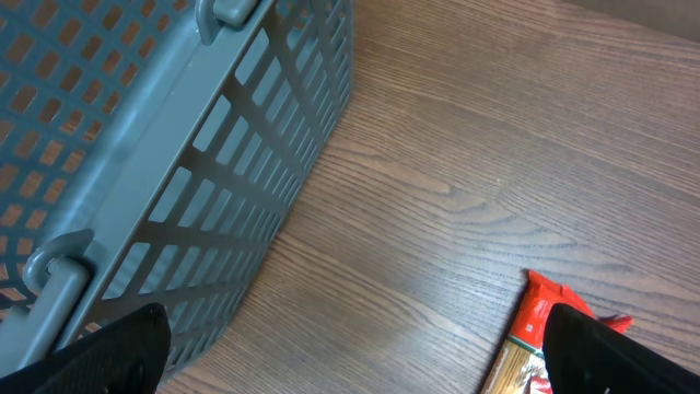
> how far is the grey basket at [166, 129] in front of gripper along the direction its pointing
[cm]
It's 4.3 cm.
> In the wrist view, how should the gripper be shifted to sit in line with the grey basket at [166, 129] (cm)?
Just 6.0 cm left and 4.2 cm up.
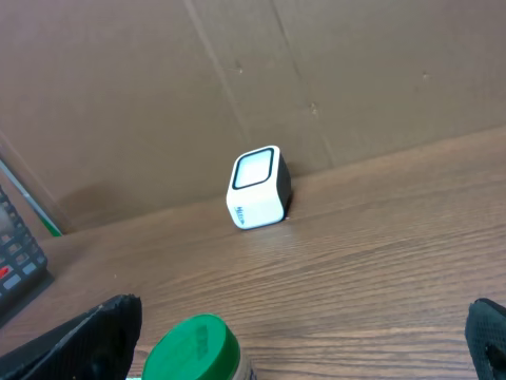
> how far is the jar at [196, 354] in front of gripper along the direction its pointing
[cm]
It's 9.6 cm.
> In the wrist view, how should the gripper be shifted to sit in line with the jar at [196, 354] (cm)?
Just 7.6 cm left and 13.3 cm down.
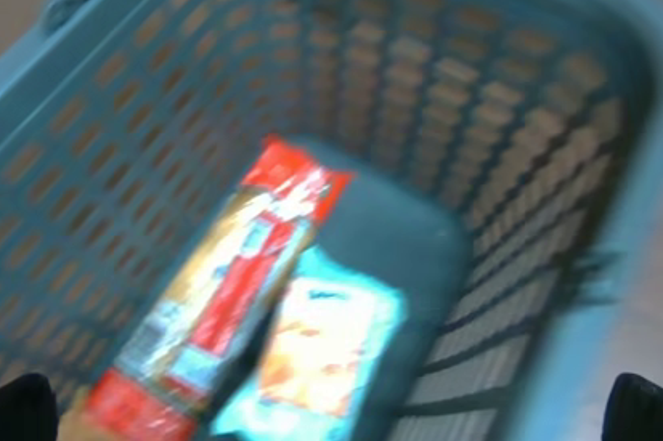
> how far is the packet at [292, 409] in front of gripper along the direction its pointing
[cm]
It's 15.3 cm.
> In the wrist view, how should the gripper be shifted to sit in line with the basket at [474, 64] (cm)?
Just 9.8 cm right and 1.3 cm up.
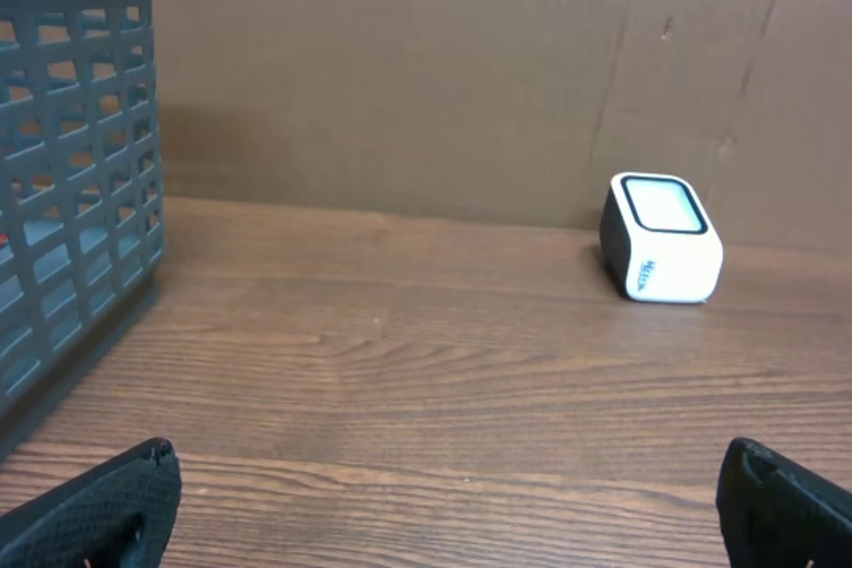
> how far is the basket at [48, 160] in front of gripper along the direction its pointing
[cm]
It's 19.4 cm.
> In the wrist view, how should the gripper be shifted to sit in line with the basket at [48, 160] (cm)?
Just 20.4 cm left and 1.5 cm up.
